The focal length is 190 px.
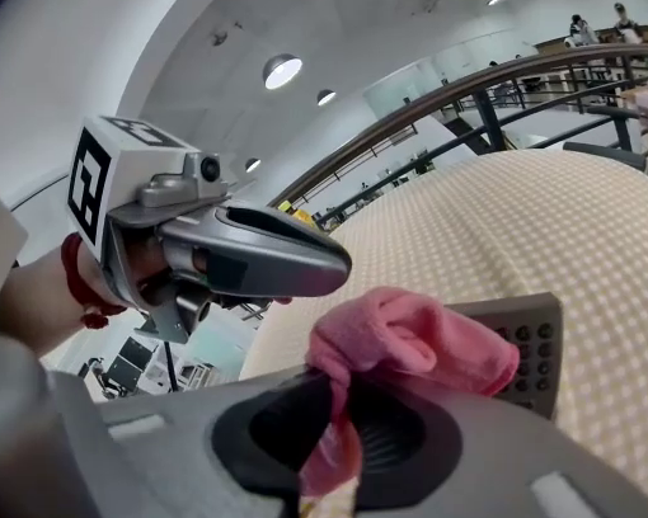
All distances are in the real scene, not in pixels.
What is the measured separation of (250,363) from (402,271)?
0.483 metres

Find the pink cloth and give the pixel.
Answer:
[412,337]

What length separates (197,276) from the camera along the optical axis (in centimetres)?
10.1

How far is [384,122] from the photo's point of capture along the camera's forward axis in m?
0.708

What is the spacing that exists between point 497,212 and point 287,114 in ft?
20.995

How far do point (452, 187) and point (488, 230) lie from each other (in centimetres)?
23.1

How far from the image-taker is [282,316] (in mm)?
576

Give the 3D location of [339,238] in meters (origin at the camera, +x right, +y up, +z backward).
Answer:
(0.058, 0.078, -0.706)

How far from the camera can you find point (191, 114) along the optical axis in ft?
10.143

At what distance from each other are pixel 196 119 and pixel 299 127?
310.1cm

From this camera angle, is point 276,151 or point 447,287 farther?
point 276,151

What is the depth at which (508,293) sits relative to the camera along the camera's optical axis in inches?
6.66

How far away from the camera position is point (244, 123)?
4551 millimetres

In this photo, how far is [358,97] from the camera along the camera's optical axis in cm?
493.7

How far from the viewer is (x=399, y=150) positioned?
574.4 cm

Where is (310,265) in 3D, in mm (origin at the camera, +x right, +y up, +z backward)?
(-7, -4, -105)

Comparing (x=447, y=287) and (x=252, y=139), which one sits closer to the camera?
(x=447, y=287)

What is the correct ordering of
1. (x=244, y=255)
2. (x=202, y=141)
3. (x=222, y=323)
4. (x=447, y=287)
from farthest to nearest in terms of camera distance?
(x=202, y=141) → (x=222, y=323) → (x=447, y=287) → (x=244, y=255)
